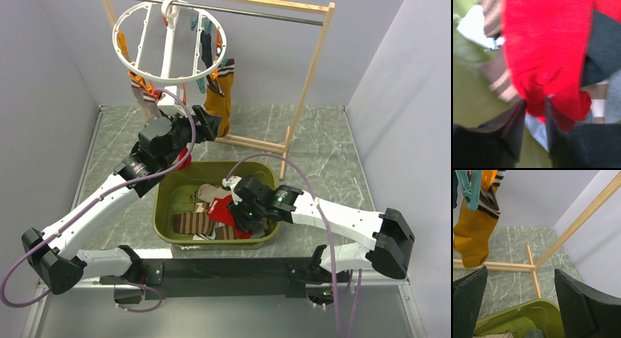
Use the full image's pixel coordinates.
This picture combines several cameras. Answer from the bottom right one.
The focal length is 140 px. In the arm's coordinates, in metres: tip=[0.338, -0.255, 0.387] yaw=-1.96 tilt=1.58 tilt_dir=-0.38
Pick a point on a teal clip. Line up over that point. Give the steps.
Teal clip: at (470, 187)
Spot straight below the gripper: (469, 332)
Offset right in the picture ~ -0.081 m
Offset up in the picture ~ 0.098 m
Picture right, in the arm's axes = (cos(yaw), sin(yaw)) = (cos(-1.96), sin(-1.96)) = (-0.379, -0.925)
Picture up, in the arm's axes = (-sin(yaw), cos(yaw)) = (0.925, -0.379)
Move = offset right * picture right + offset up * picture up = -0.081 * (-0.379, -0.925) + 0.098 * (0.925, -0.379) = (0.121, 0.038) m
Goal = tip + move = (0.338, -0.255) + (0.121, 0.038) = (0.459, -0.217) m
Length of the move = sqrt(0.121**2 + 0.038**2) = 0.127 m
Lined up before moving (within 0.02 m)? 0.127 >= 0.02, so no
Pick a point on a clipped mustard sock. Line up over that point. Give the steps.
Clipped mustard sock: at (474, 236)
Spot straight below the gripper: (469, 332)
Offset right in the picture ~ -0.065 m (measured in the arm's xy plane; from this camera angle, the point appears right of the landing spot)
Offset up in the picture ~ 0.159 m
Picture right, in the arm's axes = (cos(yaw), sin(yaw)) = (cos(-1.96), sin(-1.96)) = (-0.379, -0.925)
Picture up, in the arm's axes = (-sin(yaw), cos(yaw)) = (0.925, -0.379)
Move = offset right * picture right + offset up * picture up = -0.065 * (-0.379, -0.925) + 0.159 * (0.925, -0.379) = (0.172, 0.000) m
Goal = tip + move = (0.338, -0.255) + (0.172, 0.000) = (0.510, -0.255) m
Length of the move = sqrt(0.172**2 + 0.000**2) = 0.172 m
Lined up before moving (within 0.02 m)? 0.172 >= 0.02, so no
